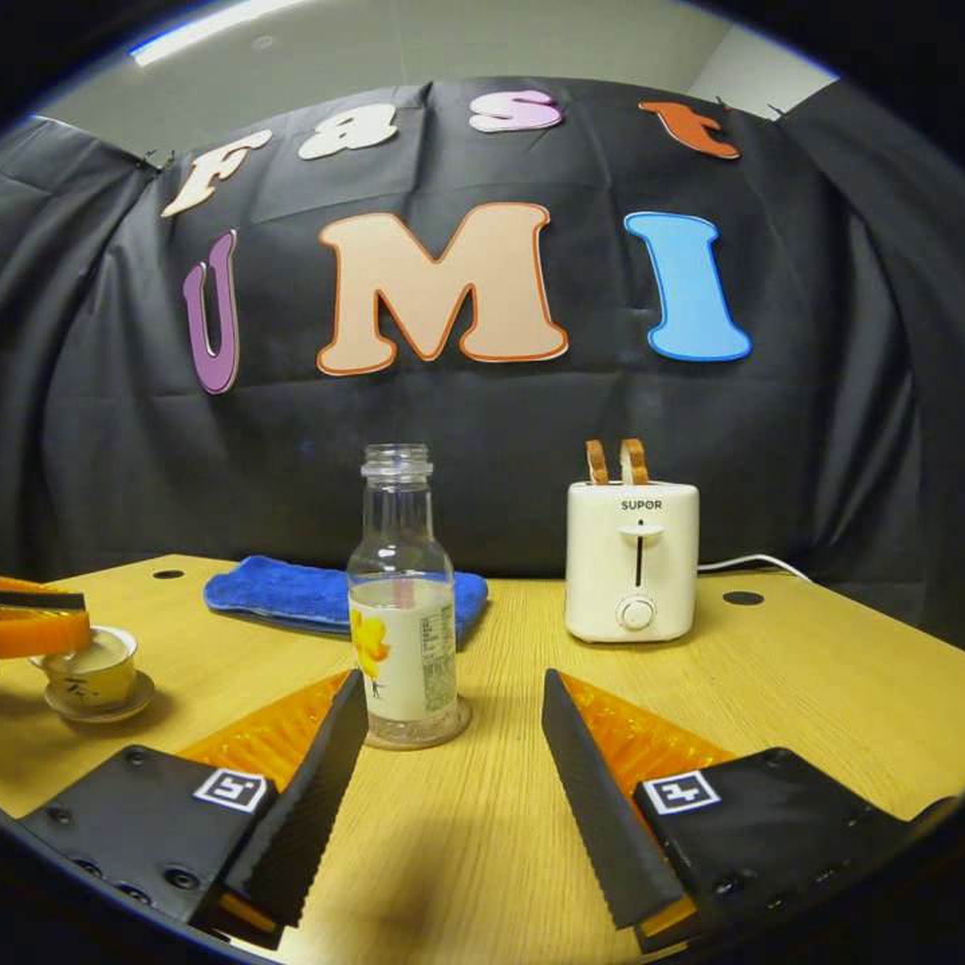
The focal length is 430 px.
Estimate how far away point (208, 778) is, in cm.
6.1
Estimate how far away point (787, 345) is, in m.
0.469
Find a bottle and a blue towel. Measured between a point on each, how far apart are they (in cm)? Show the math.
Bottle: pixel (402, 567), depth: about 21.1 cm
Blue towel: pixel (288, 594), depth: about 41.0 cm
Gap in the image plane: about 17.2 cm
Depth gap = 41.0 - 21.1 = 19.9 cm
Total distance = sqrt(gap in the image plane^2 + depth gap^2) = sqrt(17.2^2 + 19.9^2) = 26.3 cm
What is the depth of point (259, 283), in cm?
62.2
